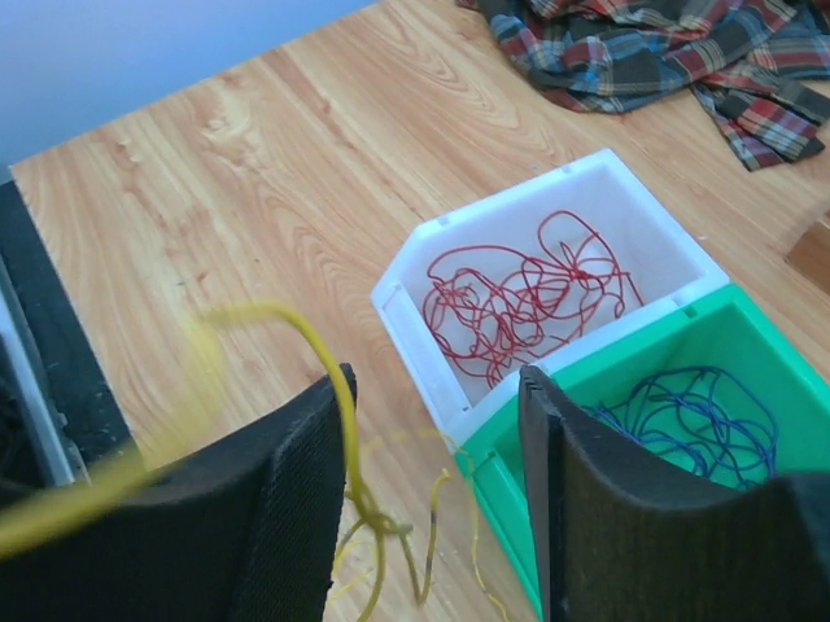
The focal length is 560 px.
How far to the left or right of where the gripper is pointing is the white box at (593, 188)?
Answer: 9.3 cm to the right
How far to the left or right of where the gripper is pointing is the green plastic bin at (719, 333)?
Answer: 15.4 cm to the right
how far forward must the claw go to be level with the white box
Answer: ~21.8 cm
How far ahead of the fingertips is the green plastic bin, measured along the gripper's pointing direction?
Answer: ~11.5 cm
